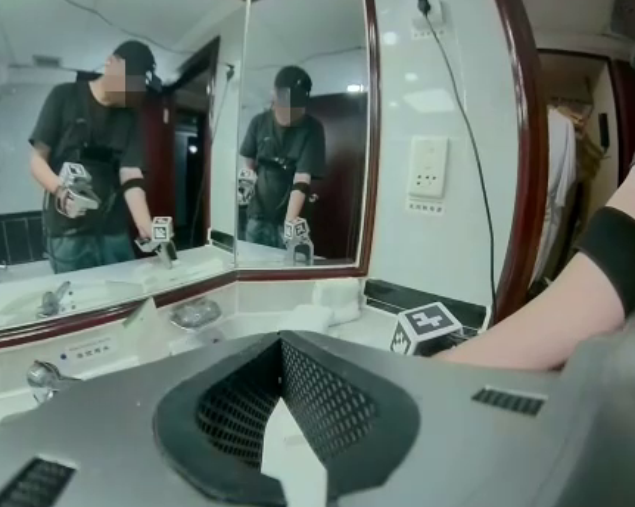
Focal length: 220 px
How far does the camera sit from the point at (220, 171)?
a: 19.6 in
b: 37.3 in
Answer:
b
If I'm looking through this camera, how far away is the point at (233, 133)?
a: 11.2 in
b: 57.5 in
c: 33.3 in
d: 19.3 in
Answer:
c
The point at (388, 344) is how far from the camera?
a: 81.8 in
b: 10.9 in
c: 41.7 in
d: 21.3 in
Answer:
d
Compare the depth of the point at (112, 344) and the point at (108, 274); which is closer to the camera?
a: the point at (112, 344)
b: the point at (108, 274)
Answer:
a
